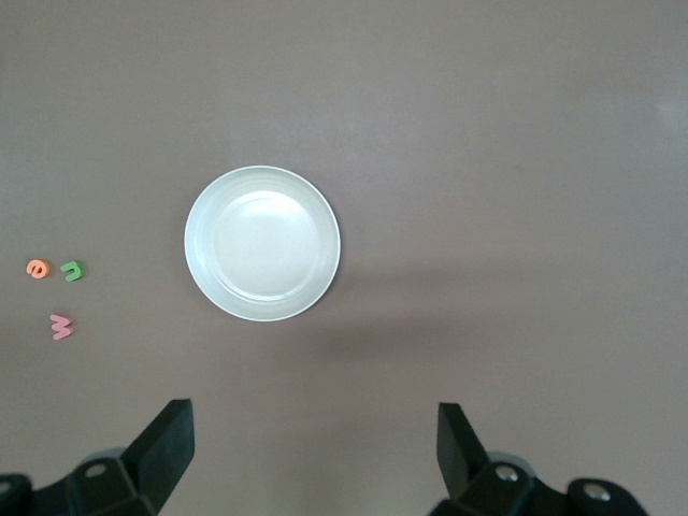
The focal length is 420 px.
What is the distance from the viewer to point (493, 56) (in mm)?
512

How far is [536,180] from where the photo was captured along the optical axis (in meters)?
0.532

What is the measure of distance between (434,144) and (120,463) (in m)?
0.494

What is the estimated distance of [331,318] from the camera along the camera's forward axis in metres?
0.564

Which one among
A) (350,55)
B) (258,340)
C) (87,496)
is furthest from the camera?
(258,340)

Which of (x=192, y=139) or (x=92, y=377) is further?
(x=92, y=377)

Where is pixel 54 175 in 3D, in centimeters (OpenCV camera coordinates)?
(-38.6, -11.1, 54.4)

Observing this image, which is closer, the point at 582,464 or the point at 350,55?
the point at 350,55

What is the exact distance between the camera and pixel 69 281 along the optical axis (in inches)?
22.16

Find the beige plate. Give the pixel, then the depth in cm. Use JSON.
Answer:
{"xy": [261, 244], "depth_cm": 54.9}

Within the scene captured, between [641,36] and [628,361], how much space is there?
418 mm

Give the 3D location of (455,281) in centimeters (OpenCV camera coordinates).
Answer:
(14.4, 2.8, 55.3)

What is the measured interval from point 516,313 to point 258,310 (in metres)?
0.344

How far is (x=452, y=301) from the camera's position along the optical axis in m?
0.556

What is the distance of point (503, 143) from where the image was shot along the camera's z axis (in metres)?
0.527

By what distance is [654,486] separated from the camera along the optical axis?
1.900 feet

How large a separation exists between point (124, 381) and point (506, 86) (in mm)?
648

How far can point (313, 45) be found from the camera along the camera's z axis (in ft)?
1.689
